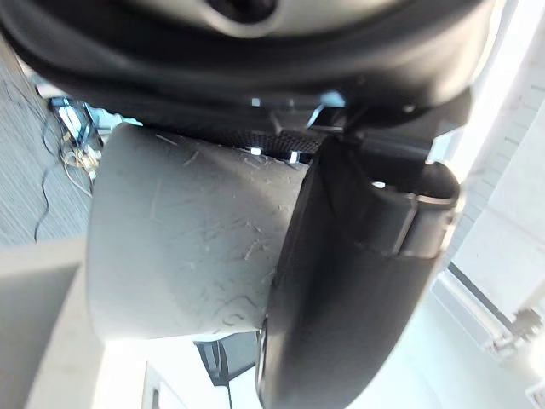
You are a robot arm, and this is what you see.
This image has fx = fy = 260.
### Need depth of the point at (213, 264) from the camera.
82 millimetres

### Measure the point at (213, 264) to the point at (246, 123), straight line.
45 millimetres

### How far away from the viewer does the point at (179, 395) sit?
418 millimetres

### Can you tell how much farther the camera is from the point at (59, 351) than from the point at (146, 175)?
155 millimetres

### Give me the depth of the point at (246, 123).
60 millimetres

